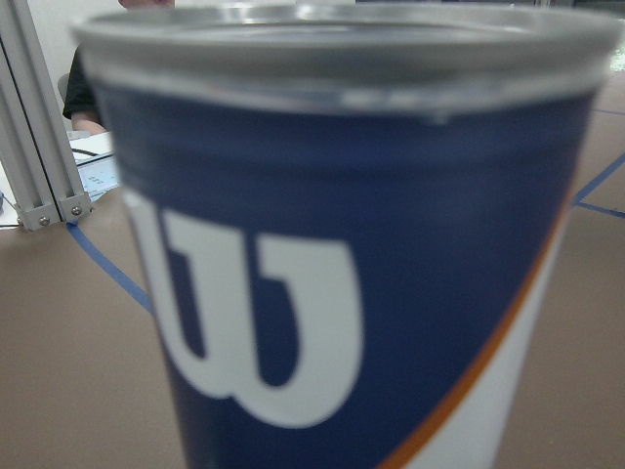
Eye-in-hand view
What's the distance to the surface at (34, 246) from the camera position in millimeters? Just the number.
445
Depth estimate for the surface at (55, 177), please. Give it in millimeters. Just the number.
466
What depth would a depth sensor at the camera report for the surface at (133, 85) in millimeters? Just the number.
180
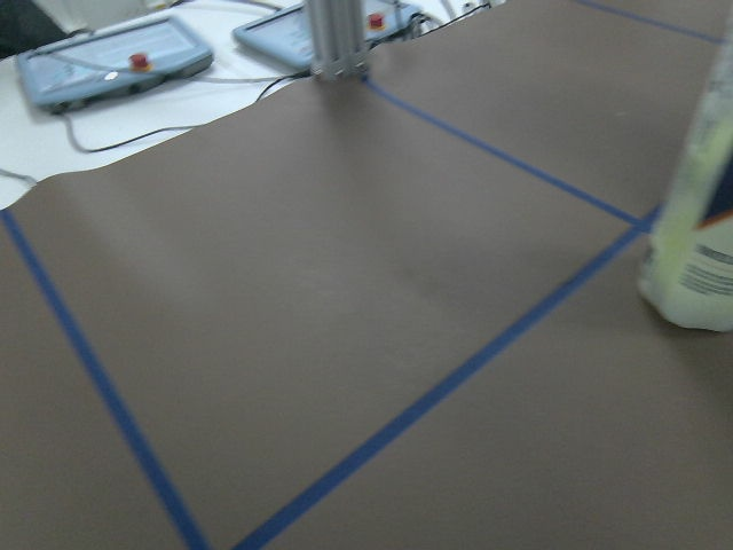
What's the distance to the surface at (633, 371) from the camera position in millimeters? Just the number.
343
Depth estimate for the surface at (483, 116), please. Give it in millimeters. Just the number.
604
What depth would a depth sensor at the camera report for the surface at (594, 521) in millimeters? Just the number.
279
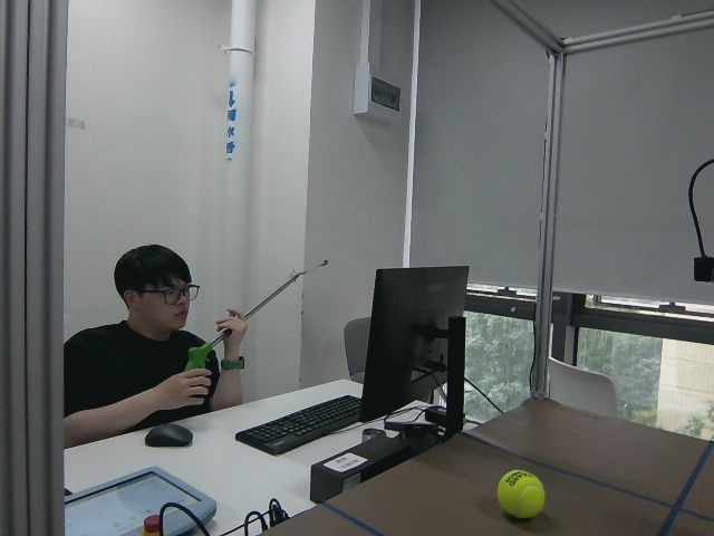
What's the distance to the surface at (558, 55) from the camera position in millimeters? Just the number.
1336
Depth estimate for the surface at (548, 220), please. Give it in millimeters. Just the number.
1380
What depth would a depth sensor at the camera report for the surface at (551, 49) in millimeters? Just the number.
1321
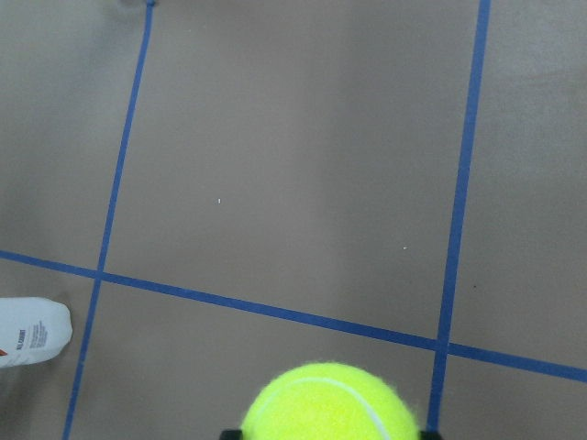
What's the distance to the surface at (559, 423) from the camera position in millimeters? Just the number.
338
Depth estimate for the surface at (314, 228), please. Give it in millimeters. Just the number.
432
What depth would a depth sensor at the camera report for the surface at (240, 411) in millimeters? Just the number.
428
